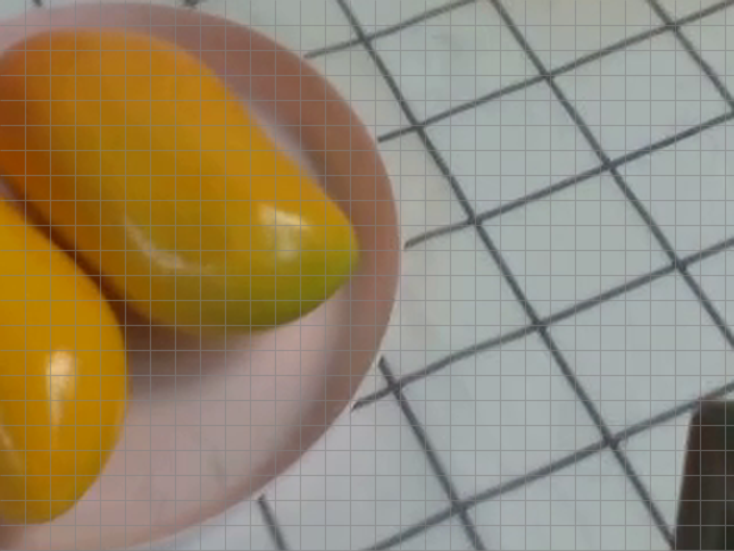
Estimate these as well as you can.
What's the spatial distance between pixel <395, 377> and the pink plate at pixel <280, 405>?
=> 3.3 centimeters.
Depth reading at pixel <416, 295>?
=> 40.5 centimeters.
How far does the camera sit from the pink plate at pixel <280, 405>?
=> 38.4 centimeters.
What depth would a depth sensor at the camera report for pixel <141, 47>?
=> 38.0 centimeters.
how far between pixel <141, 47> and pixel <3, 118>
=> 4.3 centimeters.
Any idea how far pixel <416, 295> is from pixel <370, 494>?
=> 6.3 centimeters.
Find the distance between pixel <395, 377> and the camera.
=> 39.1 centimeters.
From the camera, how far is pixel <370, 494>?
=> 37.3 centimeters.
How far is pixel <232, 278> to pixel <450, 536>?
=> 8.8 centimeters.
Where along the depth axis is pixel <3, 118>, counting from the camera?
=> 37.1 centimeters.
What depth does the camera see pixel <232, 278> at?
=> 35.3 centimeters.
